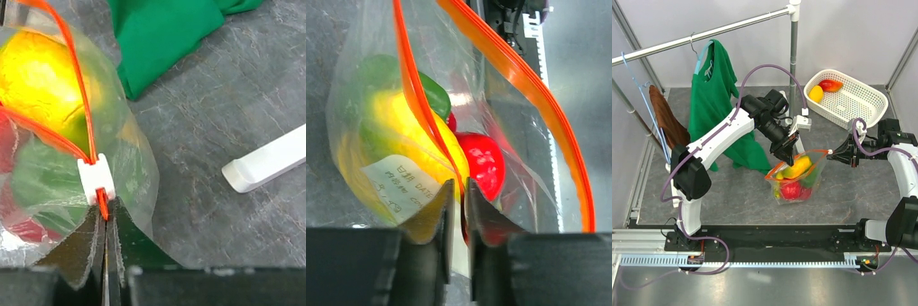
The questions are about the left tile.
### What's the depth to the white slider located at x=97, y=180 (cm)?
The white slider located at x=97, y=180 sits about 15 cm away.

